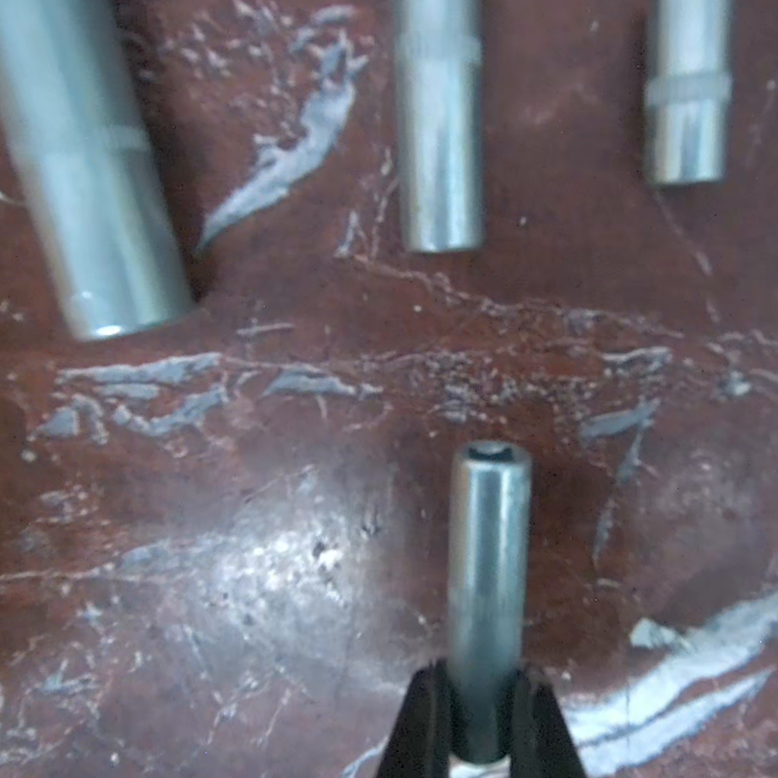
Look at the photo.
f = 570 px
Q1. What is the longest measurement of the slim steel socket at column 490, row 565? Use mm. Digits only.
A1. 47

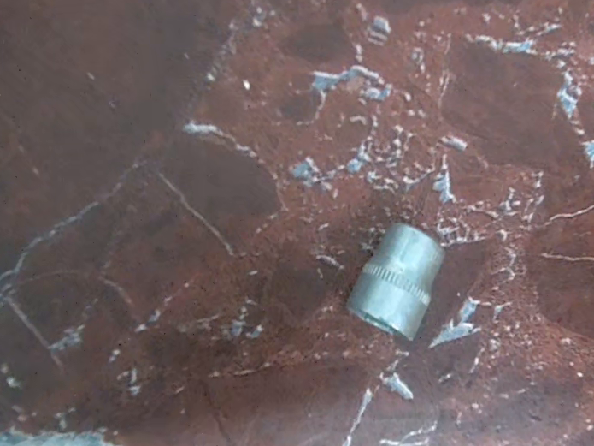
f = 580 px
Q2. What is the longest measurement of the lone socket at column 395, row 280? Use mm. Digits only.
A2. 24

